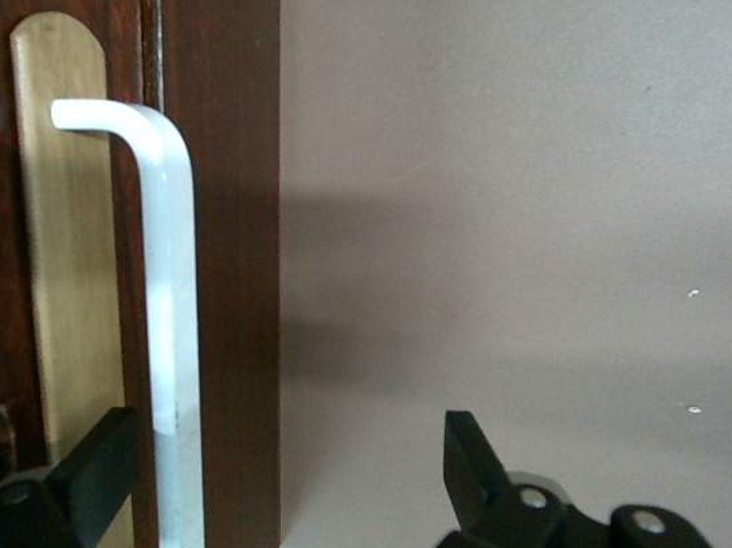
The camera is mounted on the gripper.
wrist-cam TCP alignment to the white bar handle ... 2.9 centimeters left, 8.8 centimeters up.
